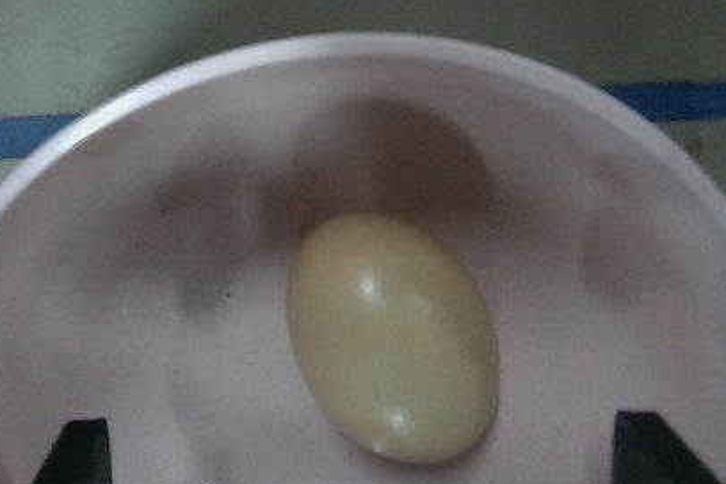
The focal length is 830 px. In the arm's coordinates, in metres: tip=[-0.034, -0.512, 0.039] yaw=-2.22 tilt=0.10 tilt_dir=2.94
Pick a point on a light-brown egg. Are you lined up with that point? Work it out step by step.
Light-brown egg: at (387, 315)
Where the gripper would land: (349, 410)
Error right in the picture ~ 0.007 m
Error up in the picture ~ 0.022 m
Picture right, in the arm's axes = (cos(yaw), sin(yaw)) = (cos(-2.22), sin(-2.22)) = (-0.605, -0.797)
Picture up, in the arm's axes = (-sin(yaw), cos(yaw)) = (0.797, -0.605)
Move = error right * picture right + error up * picture up = 0.007 * (-0.605, -0.797) + 0.022 * (0.797, -0.605) = (0.013, -0.019) m
Goal = tip + move = (-0.034, -0.512) + (0.013, -0.019) = (-0.021, -0.531) m
Distance to move = sqrt(0.013**2 + (-0.019)**2) = 0.023 m
Lined up (within 0.02 m)? 0.023 >= 0.02, so no
